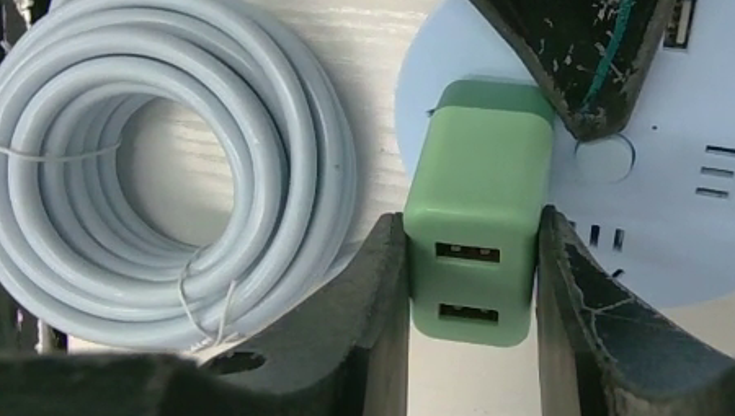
(1) Tell me how far into the scene the green two-port USB plug located at <477, 201> sits, measured from the camera. Measure in inches. Roughly is fine.
Solution: ~5 inches
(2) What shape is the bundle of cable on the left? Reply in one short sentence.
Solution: It is wound into a ring.
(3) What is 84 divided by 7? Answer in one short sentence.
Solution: 84 divided by 7 is 12.
(4) How much distance separates the camera from the round light-blue socket located at <727, 162> (inches)? Roughly is fine.
Solution: ~6 inches
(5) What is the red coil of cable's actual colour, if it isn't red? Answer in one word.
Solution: Blue
(6) How far is the surface at <440, 299> from where the picture was taken (inches)? Roughly is fine.
Solution: ~5 inches
(7) Give me the range from the camera to the surface at <5, 108>. Measure in inches. Roughly is fine.
Solution: ~8 inches
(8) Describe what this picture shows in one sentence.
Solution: A gripper's dark jaws are around a green block with two USB ports, beside a coil of pale blue cable and a round light-blue object on a pale surface.
